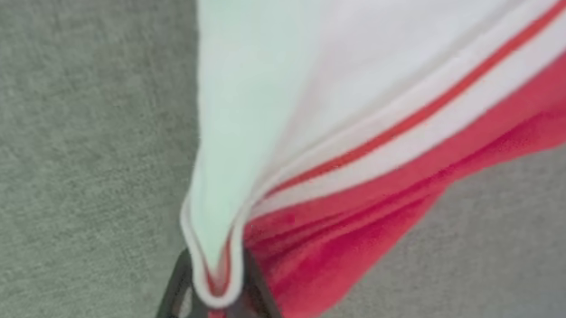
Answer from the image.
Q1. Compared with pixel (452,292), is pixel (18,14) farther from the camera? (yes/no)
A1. No.

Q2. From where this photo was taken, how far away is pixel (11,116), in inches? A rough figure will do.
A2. 4 inches.

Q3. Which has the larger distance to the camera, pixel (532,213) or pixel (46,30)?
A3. Pixel (532,213).

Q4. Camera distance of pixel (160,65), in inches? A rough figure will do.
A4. 4 inches.

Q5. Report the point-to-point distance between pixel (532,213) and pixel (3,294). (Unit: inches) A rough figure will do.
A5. 7 inches.

